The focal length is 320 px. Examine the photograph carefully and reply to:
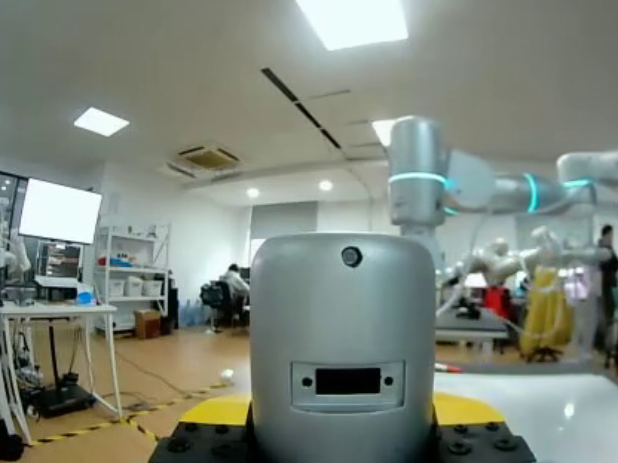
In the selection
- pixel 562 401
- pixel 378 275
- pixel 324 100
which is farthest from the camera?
pixel 324 100

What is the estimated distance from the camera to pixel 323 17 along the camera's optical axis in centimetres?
164.5

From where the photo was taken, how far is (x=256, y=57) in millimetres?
2209

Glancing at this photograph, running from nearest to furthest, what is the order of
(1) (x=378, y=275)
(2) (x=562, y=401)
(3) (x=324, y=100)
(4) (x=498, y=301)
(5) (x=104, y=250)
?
(1) (x=378, y=275)
(2) (x=562, y=401)
(3) (x=324, y=100)
(4) (x=498, y=301)
(5) (x=104, y=250)

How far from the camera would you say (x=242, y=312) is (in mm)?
5087

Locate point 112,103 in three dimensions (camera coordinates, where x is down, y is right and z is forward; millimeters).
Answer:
(-1375, -2088, 2632)

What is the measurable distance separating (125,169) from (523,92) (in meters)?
5.27

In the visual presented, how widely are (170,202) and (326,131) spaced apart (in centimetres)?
301.6

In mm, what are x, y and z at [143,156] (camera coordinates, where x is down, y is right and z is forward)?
(-1126, -2430, 4061)

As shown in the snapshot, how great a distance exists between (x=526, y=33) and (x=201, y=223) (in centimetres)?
538.3

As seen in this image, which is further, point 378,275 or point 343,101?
point 343,101

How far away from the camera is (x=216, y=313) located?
5.04 m

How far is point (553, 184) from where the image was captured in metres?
0.57

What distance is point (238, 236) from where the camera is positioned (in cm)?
613.9

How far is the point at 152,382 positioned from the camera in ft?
7.50

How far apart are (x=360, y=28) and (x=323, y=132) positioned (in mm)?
1771

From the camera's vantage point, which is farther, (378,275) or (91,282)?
(91,282)

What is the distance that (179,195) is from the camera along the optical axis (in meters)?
5.13

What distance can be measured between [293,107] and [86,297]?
2453 millimetres

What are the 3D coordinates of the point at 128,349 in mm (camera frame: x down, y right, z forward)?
(1327, -2201, 3122)

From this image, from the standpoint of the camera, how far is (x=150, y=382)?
226.5cm

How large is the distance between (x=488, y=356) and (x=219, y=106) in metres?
3.09

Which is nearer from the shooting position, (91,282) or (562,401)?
(562,401)
